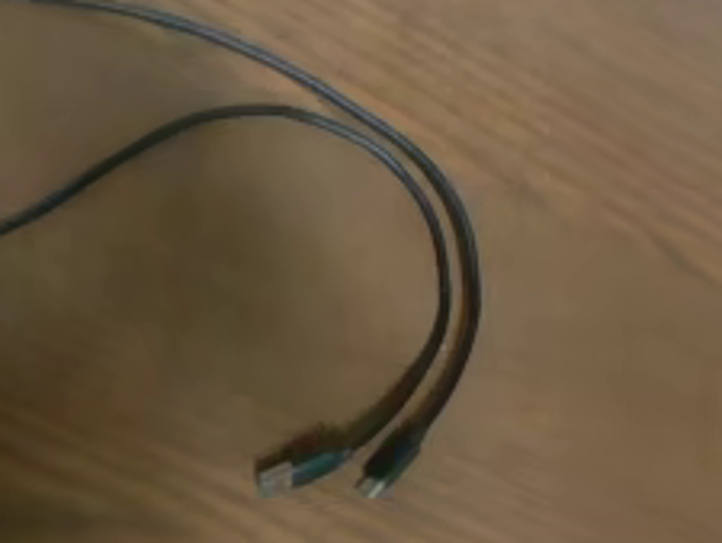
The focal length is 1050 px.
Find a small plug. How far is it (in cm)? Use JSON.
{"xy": [312, 454], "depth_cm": 38.1}
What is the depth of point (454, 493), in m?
0.397
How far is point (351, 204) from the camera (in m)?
0.439
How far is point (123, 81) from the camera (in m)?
0.424
